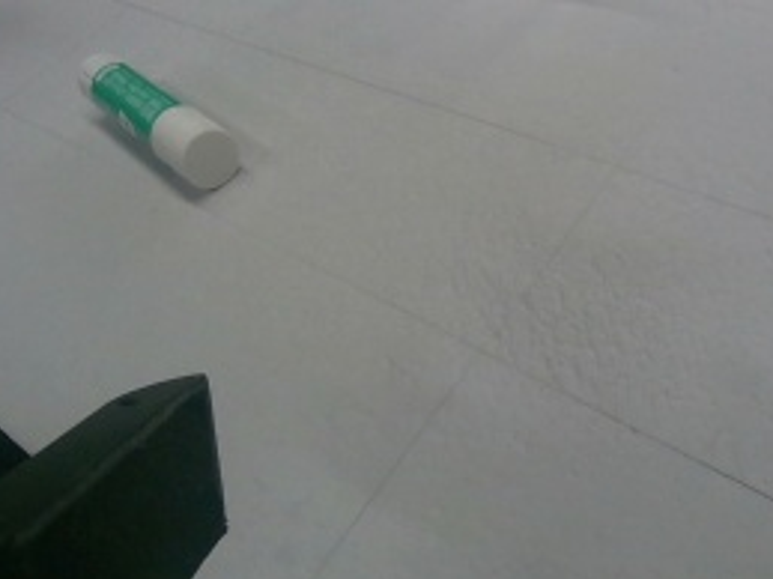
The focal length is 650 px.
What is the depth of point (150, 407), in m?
0.079
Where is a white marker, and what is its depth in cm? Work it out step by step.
Location: (192, 144)
Opposite edges: (141, 139), (174, 100)
Span in pixels = √((174 - 141)² + (139 - 100)²) = 51 px
Real span ≈ 2.1 cm
Distance from the camera = focal length × real span / span in pixels = 650 × 2.1 / 51 = 26.8 cm
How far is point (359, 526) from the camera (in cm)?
18.9
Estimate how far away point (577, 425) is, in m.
0.195
